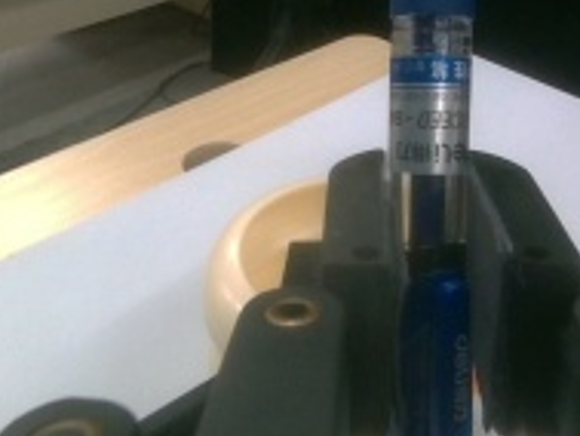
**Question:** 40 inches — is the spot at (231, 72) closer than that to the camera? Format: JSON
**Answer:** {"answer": false}

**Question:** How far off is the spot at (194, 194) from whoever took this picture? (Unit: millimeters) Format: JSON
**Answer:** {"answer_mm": 409}

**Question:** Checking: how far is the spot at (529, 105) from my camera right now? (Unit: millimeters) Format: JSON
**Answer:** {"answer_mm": 499}

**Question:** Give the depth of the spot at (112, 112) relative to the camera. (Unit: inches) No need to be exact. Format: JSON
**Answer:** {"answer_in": 69}

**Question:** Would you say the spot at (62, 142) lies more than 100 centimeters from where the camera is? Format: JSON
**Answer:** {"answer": true}

